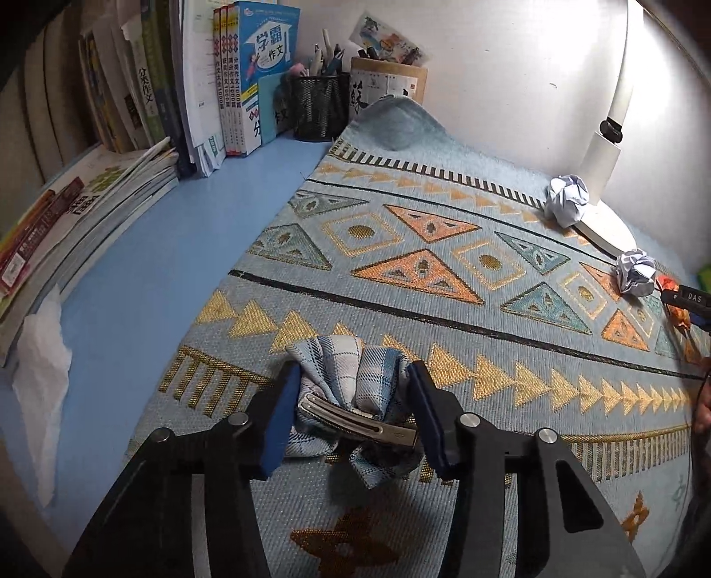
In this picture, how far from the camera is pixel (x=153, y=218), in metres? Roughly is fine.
0.21 metres
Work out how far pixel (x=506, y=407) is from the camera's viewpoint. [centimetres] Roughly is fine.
12 centimetres
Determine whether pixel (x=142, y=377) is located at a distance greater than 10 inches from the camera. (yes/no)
no
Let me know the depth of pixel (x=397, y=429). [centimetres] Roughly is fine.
9 centimetres
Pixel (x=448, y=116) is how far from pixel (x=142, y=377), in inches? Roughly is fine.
17 inches
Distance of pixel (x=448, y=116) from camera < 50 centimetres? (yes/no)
yes
